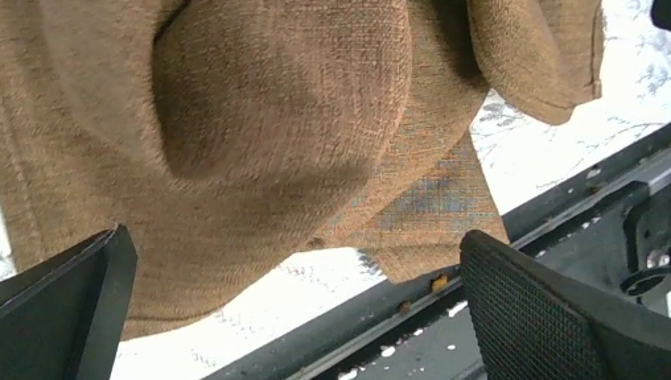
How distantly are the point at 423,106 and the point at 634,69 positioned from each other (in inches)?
7.98

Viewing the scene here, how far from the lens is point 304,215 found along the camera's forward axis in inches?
6.59

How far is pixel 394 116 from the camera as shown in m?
0.143

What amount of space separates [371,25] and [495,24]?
82 millimetres

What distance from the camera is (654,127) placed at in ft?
1.260

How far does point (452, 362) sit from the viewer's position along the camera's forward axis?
31.6 cm

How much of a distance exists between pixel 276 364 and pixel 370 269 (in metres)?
0.062

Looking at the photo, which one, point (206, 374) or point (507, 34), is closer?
point (507, 34)

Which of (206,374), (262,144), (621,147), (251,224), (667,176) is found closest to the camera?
(262,144)

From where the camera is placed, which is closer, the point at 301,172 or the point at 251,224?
the point at 301,172

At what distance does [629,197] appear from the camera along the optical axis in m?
0.377

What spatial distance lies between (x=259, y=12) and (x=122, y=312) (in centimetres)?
8.3

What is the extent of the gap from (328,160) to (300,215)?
3.3cm

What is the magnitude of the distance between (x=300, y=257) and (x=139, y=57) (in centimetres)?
13.7

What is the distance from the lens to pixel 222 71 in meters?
0.148

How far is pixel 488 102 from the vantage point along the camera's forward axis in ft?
0.981

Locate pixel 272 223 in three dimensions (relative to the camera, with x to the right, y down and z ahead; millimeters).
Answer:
(-20, 10, 174)

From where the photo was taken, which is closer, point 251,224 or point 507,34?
point 251,224

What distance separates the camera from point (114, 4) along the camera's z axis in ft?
0.447

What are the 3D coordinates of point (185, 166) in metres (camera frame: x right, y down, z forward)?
(-0.039, -0.006, 0.145)

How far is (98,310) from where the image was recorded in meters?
0.122

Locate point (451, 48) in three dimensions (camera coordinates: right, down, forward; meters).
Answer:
(0.047, -0.059, 0.236)

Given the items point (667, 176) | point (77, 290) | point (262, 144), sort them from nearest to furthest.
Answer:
point (77, 290) < point (262, 144) < point (667, 176)
